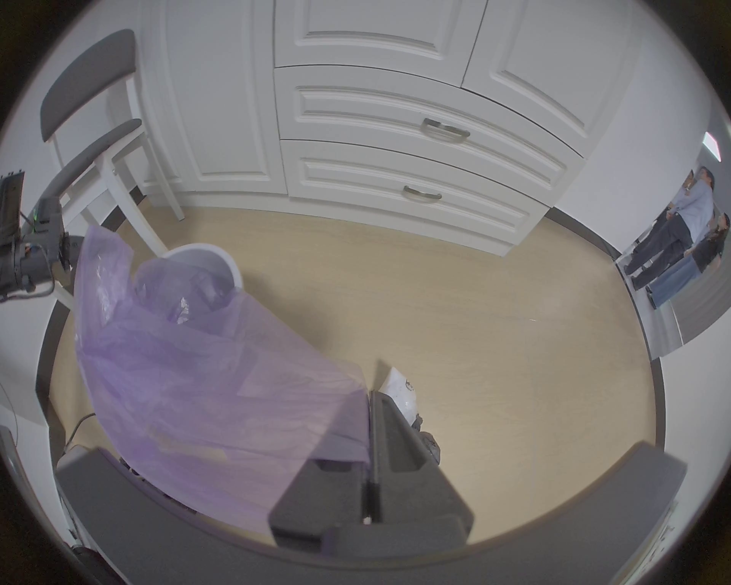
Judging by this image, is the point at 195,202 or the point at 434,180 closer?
the point at 434,180

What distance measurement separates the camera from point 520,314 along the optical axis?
21.40 inches

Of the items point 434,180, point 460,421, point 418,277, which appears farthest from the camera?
point 418,277

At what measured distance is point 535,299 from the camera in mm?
585

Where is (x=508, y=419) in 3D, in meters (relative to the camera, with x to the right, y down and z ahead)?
(0.363, 0.319, 0.378)

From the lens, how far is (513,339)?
0.495m

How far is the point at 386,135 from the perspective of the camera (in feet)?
1.259

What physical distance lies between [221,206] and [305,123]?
19.38 inches

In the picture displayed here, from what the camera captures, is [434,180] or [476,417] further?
[434,180]

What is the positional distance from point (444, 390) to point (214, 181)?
0.931m

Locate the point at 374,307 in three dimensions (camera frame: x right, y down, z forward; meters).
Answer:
(0.023, 0.035, 0.497)

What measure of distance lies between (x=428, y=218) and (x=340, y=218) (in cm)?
28.8

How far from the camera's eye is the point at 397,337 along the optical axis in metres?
0.464

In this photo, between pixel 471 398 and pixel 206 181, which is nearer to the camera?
pixel 471 398

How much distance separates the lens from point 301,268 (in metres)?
0.532

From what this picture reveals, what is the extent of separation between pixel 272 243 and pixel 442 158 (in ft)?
1.752

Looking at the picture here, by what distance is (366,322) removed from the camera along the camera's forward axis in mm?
474

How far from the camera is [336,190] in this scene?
534mm

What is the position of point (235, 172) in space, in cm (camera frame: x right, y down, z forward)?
(-41.2, -38.4, 49.8)

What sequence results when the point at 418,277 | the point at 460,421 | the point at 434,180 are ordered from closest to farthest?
the point at 460,421 → the point at 434,180 → the point at 418,277

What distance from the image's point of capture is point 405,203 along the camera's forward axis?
1.782 feet

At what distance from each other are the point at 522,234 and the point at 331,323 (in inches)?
26.37

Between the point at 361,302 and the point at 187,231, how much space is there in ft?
2.310
